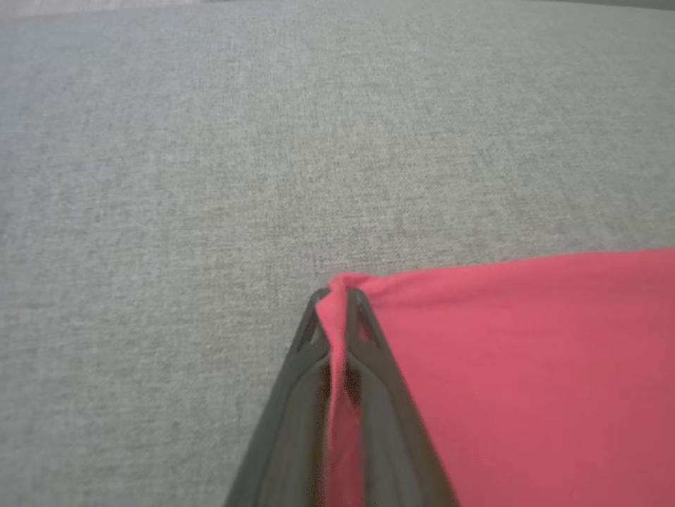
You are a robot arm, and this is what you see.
**Question:** Depth estimate for the surface at x=669, y=390, please. Use millimetres.
**Answer:** About 89 mm.

**Question:** Would you say the surface at x=510, y=417 sits under 40 mm away from the camera?
**Answer:** Nope.

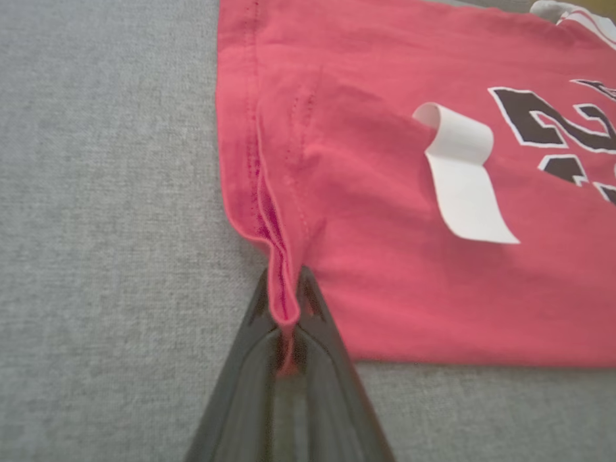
**Question:** Depth estimate for the surface at x=241, y=379, please. Use millimetres.
**Answer:** About 63 mm.

**Question:** Would you say the surface at x=16, y=181 sits under 40 mm away from the camera?
**Answer:** Nope.

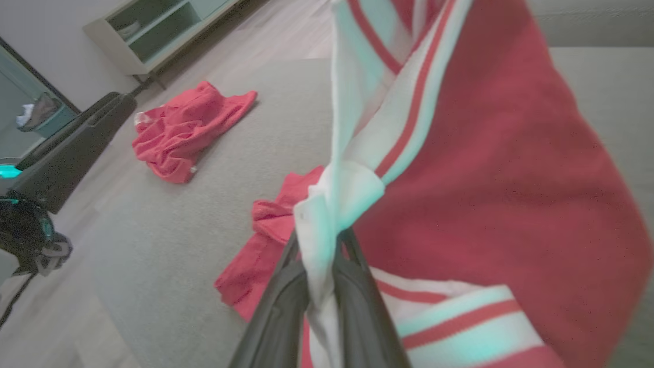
**Question:** Depth estimate for the surface at x=638, y=162, please. Use millimetres.
**Answer:** About 181 mm.

**Question:** Would you say the surface at x=310, y=172 sits under 100 mm away from the camera?
**Answer:** Nope.

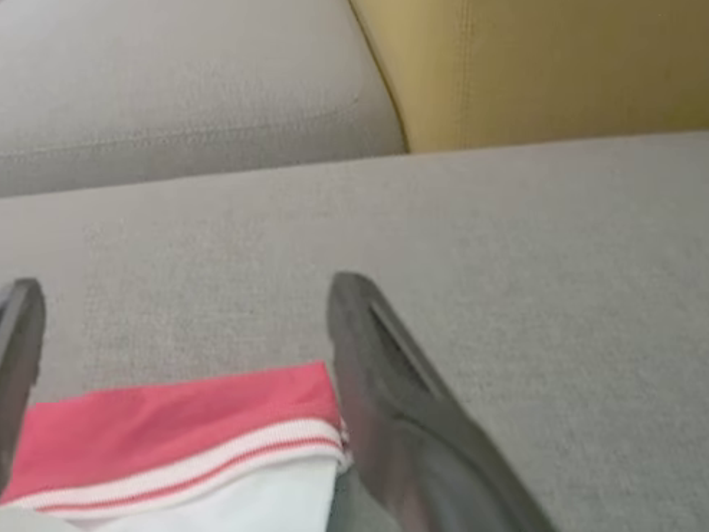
**Question:** Depth estimate for the surface at x=246, y=304, please. Use millimetres.
**Answer:** About 331 mm.

**Question:** Would you say the surface at x=475, y=482 sits under 200 mm away from the camera?
**Answer:** Yep.

